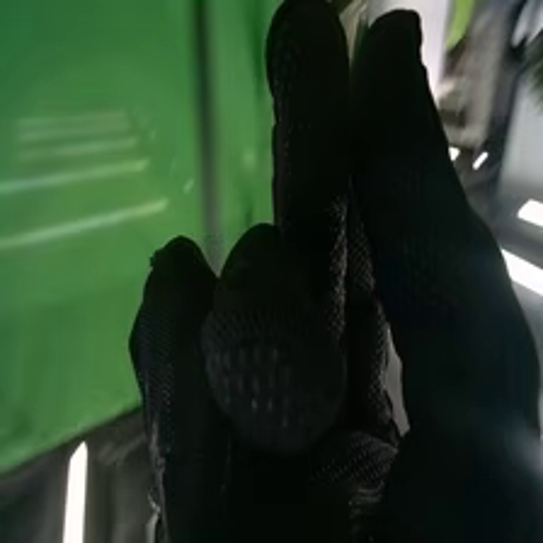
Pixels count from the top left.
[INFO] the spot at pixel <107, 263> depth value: 1.1m.
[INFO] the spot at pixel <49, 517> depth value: 1.7m.
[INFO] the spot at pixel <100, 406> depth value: 1.2m.
